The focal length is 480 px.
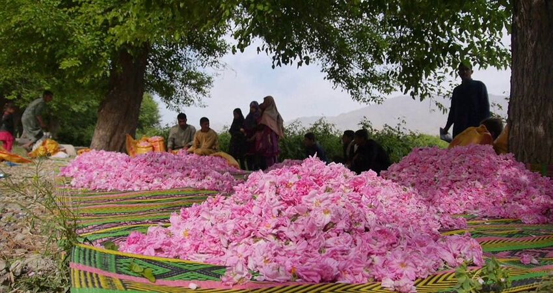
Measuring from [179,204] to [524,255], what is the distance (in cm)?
350

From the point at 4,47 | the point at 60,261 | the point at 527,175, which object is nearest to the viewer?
the point at 60,261

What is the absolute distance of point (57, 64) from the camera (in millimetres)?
13055

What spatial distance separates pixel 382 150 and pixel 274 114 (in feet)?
11.9

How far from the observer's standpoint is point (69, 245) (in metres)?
2.85

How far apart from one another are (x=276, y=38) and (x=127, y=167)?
10.2 ft

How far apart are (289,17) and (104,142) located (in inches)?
279

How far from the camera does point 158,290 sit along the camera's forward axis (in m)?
2.31

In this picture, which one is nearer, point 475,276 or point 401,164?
point 475,276

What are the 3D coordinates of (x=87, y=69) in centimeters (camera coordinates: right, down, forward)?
(-453, -183, 1159)

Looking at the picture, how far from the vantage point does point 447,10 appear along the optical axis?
8.54m

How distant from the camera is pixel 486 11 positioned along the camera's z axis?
8.27 m

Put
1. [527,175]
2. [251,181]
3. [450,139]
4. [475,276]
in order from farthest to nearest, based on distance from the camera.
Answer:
[450,139]
[527,175]
[251,181]
[475,276]

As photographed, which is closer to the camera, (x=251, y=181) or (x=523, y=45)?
(x=251, y=181)

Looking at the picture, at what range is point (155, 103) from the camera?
41.5m

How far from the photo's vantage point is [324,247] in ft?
8.90

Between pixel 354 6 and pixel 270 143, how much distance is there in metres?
3.52

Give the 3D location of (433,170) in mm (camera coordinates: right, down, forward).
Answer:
(1855, 288, 5715)

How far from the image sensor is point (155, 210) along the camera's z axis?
5.02 meters

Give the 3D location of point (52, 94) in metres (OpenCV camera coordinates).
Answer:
(-5.46, -1.26, 11.80)

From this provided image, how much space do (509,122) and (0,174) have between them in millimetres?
7658

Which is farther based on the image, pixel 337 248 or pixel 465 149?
pixel 465 149

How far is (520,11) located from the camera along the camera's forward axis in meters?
6.01
